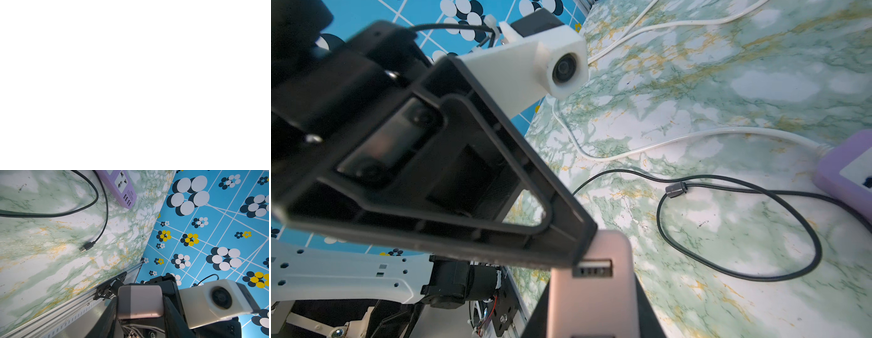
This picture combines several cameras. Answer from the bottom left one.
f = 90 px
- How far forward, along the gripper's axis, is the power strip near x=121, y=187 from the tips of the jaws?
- Approximately 0.204 meters.
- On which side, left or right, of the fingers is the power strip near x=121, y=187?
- Left.
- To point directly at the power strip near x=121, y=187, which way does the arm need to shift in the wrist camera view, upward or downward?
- Up.
